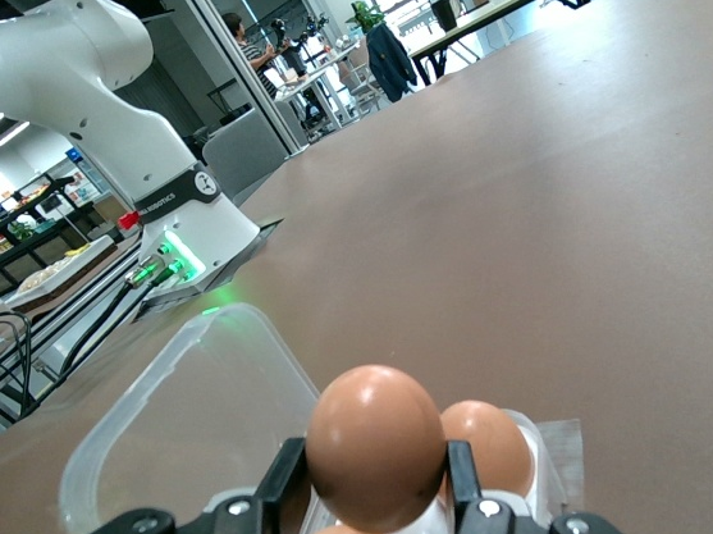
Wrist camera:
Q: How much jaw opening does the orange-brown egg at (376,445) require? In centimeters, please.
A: About 4.0 centimetres.
